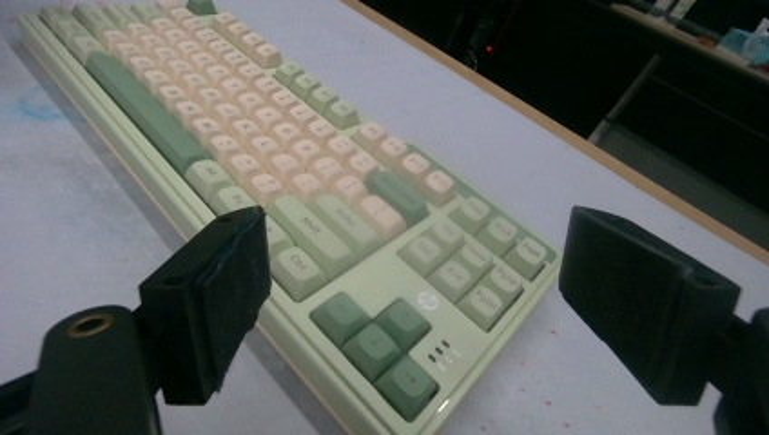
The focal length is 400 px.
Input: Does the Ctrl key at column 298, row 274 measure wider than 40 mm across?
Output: No.
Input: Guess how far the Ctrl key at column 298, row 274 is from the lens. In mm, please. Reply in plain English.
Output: Its depth is about 168 mm.
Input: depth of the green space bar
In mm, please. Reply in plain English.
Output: It's roughly 207 mm from the lens.
